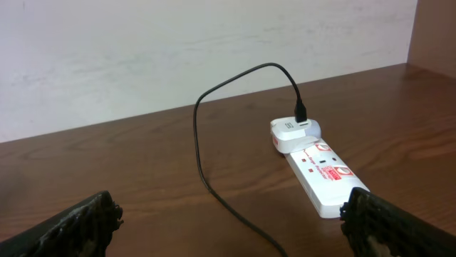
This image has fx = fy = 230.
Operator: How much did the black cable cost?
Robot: Can't tell from the photo
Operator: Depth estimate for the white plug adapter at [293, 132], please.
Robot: about 13.2in
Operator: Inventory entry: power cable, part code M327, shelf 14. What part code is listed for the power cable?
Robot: The part code listed is M327.
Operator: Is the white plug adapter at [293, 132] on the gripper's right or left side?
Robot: right
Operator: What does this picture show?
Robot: A black cable runs across a dark brown wooden table to a white device at one end of a long white box with red markings, with a pale wall behind.
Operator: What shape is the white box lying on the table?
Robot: Long and rectangular
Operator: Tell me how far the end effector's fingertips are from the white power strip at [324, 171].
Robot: about 9.5in
